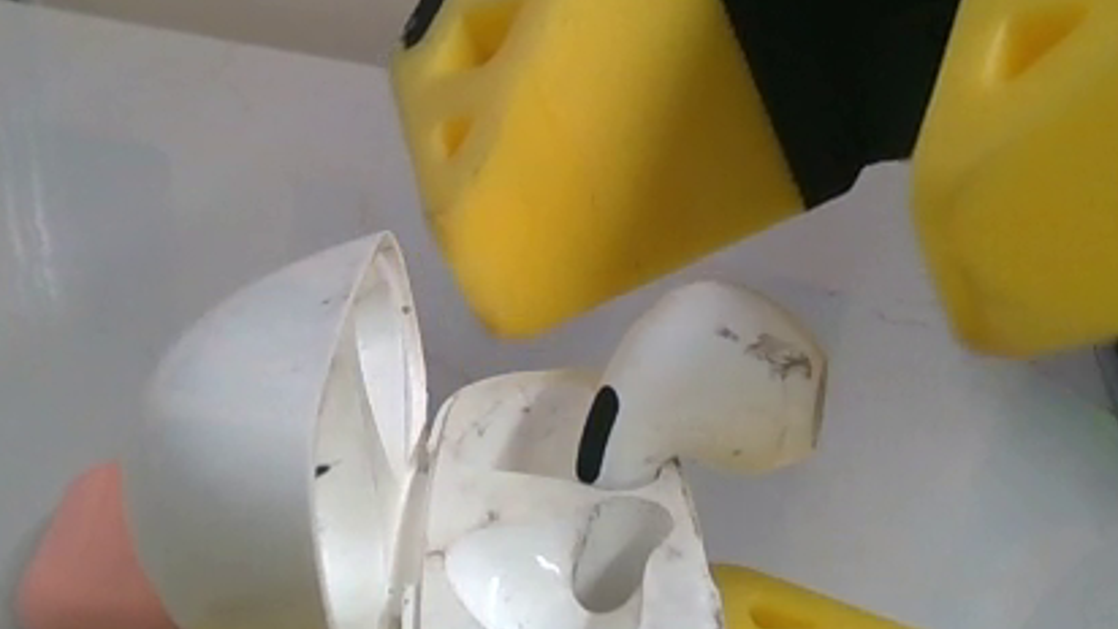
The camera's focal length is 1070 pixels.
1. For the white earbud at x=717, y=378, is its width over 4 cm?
no
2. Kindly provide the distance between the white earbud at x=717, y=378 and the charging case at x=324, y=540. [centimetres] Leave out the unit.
3.2
